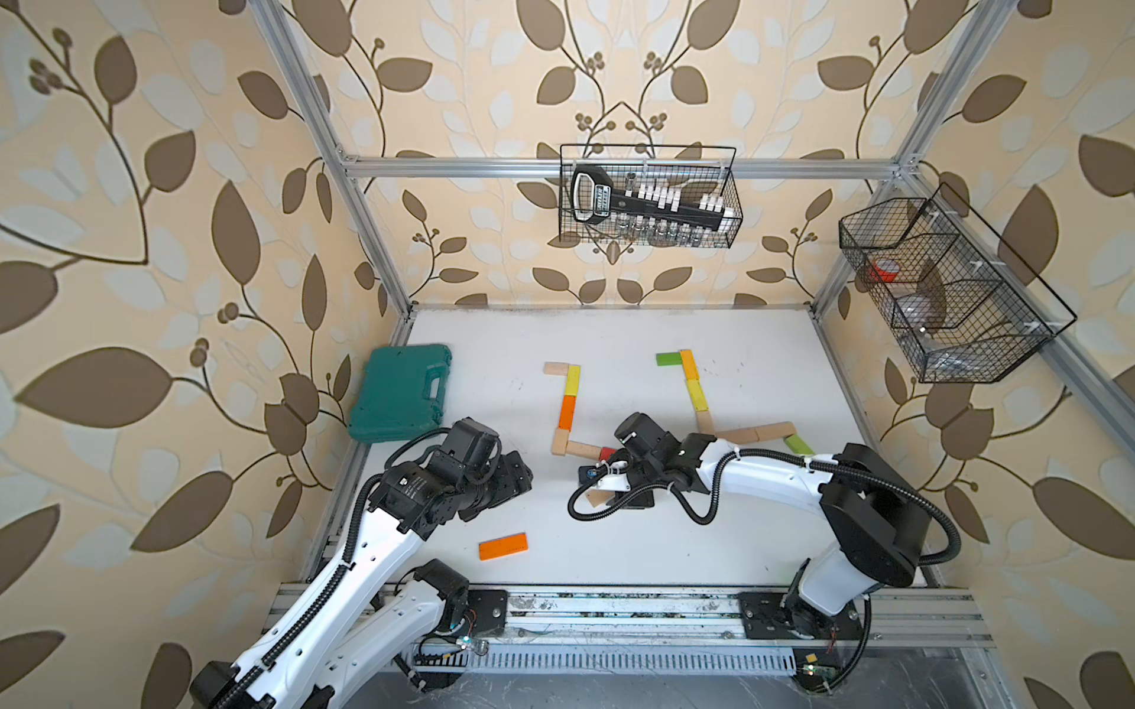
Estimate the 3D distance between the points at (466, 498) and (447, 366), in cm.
54.0
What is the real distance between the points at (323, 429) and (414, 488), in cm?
53.7
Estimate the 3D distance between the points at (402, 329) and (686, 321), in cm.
80.5
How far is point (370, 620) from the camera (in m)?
0.561
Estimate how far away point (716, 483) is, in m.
0.570
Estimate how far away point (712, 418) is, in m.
1.003
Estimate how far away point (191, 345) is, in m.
0.607
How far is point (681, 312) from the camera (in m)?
1.216
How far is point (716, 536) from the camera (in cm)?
83.5
